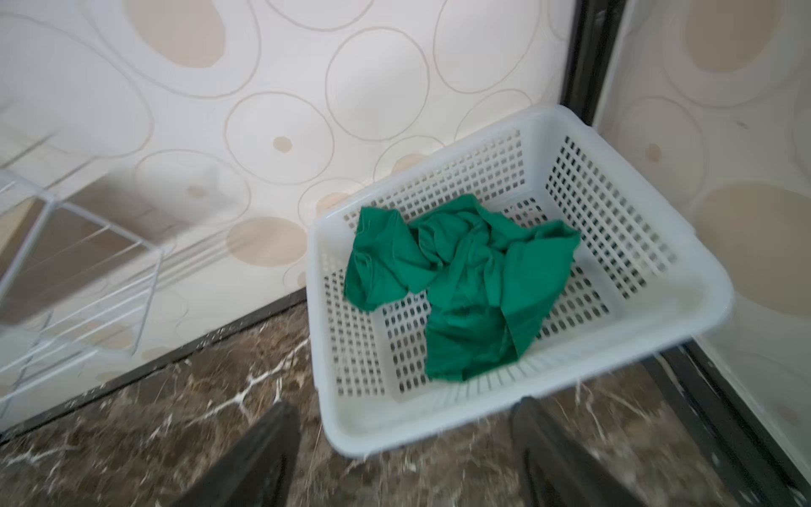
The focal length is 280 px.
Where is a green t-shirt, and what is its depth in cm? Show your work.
Position in the image: (465, 282)
Edge pixels: (348, 257), (548, 315)
Size in the image = sqrt((548 - 348)^2 + (315 - 257)^2) = 208 px
Real size ≈ 25.2 cm
Depth = focal length * real size / size in the image = 280 * 25.2 / 208 = 33.9 cm
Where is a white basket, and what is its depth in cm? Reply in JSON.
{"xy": [615, 229], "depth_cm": 29.5}
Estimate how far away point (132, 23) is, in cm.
19.4
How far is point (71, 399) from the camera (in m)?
0.55
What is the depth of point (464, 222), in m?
0.38
